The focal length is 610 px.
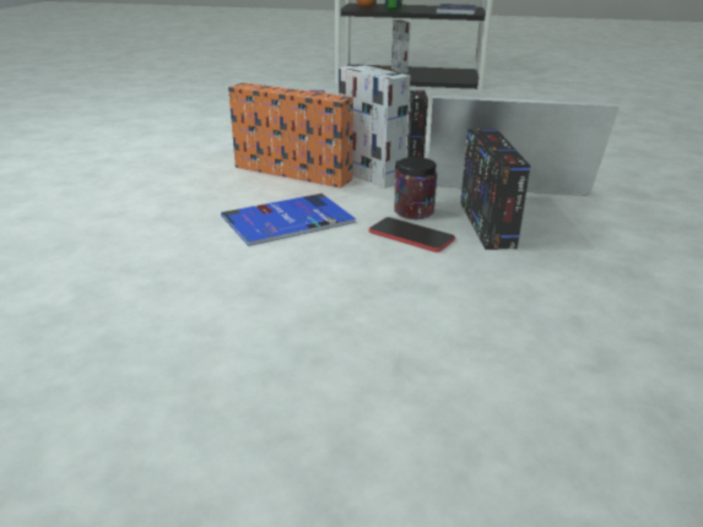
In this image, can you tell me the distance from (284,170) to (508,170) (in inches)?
22.07

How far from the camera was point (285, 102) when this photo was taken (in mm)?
1309

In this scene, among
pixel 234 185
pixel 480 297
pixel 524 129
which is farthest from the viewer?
pixel 234 185

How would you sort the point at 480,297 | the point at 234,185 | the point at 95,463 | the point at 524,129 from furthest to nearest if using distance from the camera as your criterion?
1. the point at 234,185
2. the point at 524,129
3. the point at 480,297
4. the point at 95,463

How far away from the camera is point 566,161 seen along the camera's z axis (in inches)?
49.34

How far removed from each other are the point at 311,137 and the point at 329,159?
61mm

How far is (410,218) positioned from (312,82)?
4.146ft

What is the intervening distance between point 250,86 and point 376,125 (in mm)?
302

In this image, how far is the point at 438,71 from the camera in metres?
2.409

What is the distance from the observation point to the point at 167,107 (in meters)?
1.936

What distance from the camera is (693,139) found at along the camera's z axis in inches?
66.94

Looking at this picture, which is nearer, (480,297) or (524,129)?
(480,297)

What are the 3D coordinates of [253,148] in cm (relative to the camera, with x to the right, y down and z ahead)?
(-22.3, -26.1, 139.9)

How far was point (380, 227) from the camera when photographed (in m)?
1.141

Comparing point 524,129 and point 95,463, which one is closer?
point 95,463

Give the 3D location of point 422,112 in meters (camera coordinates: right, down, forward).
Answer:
(0.161, -0.343, 1.385)

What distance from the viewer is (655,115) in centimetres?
192.1

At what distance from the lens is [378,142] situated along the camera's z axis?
1306 mm

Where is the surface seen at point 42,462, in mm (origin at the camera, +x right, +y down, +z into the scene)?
(-321, 207, 639)

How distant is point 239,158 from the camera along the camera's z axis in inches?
56.27

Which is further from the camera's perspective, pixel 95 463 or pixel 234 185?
pixel 234 185

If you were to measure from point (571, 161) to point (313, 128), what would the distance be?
541 millimetres

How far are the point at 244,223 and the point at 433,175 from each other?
1.207ft
